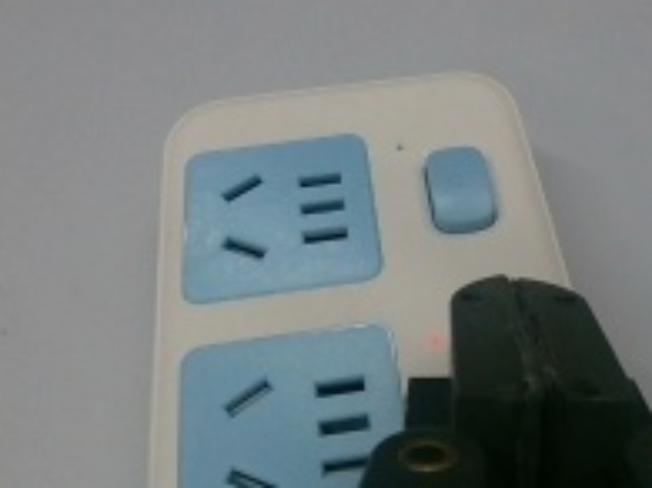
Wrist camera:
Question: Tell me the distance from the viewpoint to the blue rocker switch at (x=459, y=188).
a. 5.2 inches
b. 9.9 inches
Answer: a. 5.2 inches

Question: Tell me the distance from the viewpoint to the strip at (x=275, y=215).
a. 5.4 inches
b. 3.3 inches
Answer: a. 5.4 inches

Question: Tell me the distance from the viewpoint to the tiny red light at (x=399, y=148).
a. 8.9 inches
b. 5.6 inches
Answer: b. 5.6 inches

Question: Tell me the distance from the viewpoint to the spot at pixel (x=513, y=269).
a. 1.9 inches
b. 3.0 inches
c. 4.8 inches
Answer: c. 4.8 inches

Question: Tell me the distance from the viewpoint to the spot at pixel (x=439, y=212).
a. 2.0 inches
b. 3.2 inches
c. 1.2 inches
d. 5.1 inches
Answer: d. 5.1 inches

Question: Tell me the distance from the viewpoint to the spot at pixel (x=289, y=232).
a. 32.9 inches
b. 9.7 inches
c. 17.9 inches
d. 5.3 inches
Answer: d. 5.3 inches

